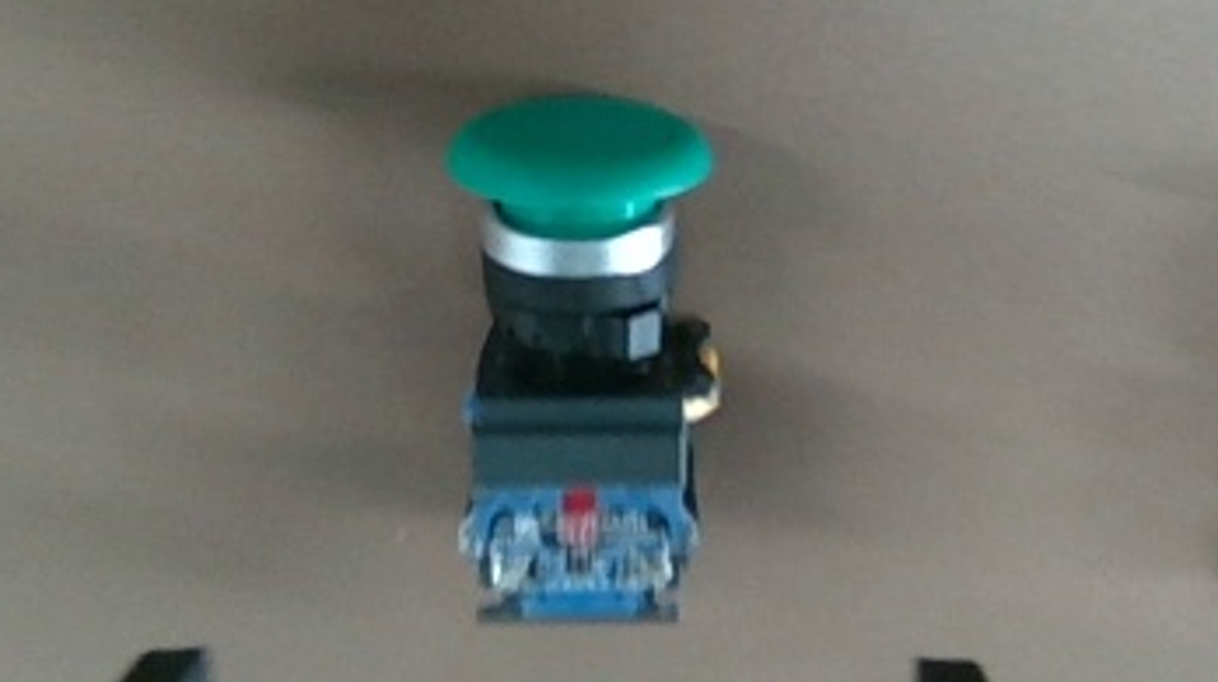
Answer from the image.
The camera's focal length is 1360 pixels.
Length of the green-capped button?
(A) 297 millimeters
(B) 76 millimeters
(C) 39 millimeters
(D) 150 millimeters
(C)
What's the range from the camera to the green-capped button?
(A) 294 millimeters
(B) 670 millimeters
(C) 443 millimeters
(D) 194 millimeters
(D)
